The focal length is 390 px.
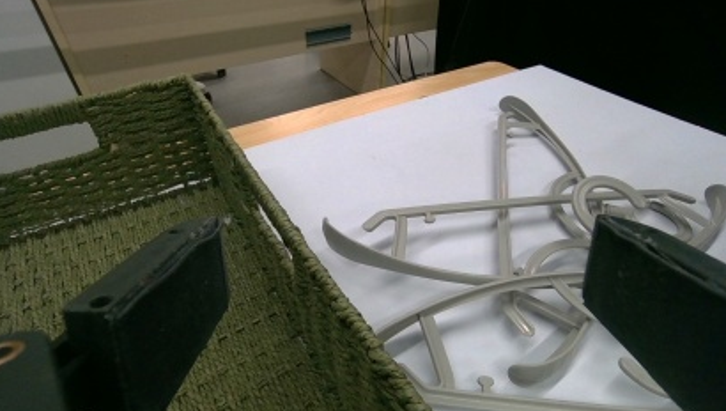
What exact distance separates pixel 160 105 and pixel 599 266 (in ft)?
1.163

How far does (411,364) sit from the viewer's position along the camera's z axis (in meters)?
0.262

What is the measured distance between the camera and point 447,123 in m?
0.527

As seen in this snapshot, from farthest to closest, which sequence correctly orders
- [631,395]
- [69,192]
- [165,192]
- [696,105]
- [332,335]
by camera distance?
[696,105] → [165,192] → [69,192] → [631,395] → [332,335]

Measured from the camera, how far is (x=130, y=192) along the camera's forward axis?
0.365m

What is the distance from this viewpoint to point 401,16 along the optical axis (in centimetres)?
169.1

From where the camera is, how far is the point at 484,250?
0.345 m

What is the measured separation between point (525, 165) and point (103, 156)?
1.427 ft

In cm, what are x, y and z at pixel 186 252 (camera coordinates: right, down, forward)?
(-3.4, 0.9, 7.5)

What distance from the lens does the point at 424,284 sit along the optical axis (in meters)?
0.315

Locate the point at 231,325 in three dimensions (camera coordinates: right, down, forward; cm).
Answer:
(-9.5, 8.6, 27.7)

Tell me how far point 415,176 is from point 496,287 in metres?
0.170

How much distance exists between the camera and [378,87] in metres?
1.834

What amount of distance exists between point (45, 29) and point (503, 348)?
1378 mm

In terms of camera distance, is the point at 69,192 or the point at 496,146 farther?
the point at 496,146

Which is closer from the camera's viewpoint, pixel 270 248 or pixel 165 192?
pixel 270 248

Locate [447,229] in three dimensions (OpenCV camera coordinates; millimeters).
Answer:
(80, 23, 366)

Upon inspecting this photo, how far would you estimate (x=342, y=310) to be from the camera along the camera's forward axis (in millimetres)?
155

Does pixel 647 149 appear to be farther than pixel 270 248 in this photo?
Yes

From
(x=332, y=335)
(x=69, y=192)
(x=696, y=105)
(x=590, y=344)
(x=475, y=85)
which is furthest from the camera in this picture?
(x=696, y=105)

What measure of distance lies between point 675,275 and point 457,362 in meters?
0.219

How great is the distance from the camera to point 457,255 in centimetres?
33.9

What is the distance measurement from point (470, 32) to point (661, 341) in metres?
1.550
